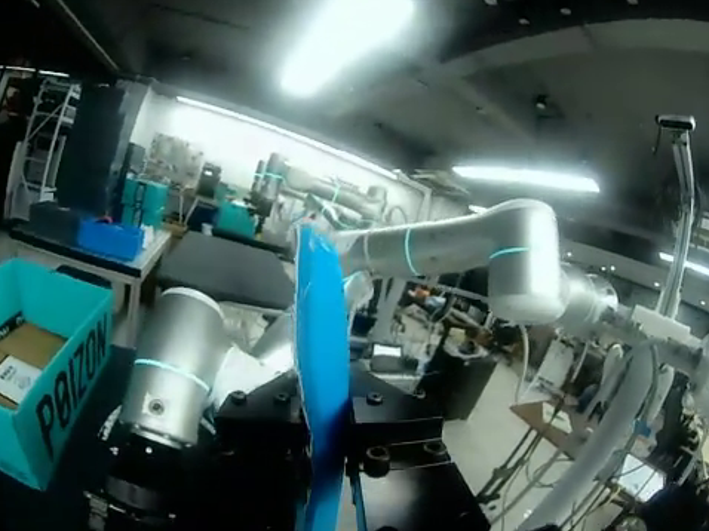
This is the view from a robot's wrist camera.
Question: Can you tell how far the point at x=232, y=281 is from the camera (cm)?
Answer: 131.1

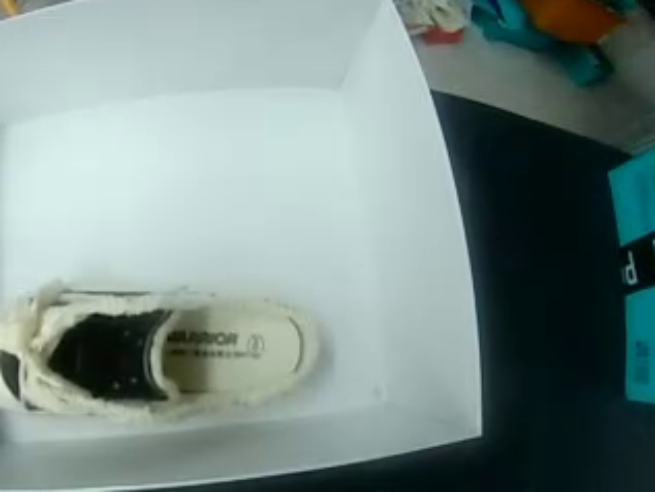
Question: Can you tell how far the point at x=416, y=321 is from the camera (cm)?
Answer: 29.6

